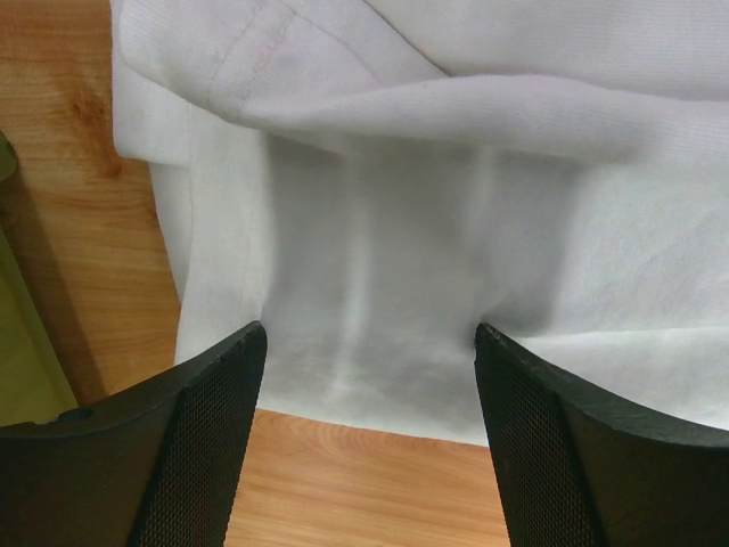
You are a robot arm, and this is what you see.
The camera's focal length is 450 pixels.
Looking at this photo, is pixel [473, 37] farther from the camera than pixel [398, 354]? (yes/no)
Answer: no
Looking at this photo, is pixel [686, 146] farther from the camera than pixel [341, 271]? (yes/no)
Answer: no
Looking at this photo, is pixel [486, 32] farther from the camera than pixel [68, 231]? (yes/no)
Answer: no
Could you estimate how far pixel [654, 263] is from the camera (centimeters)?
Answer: ~12.4 cm
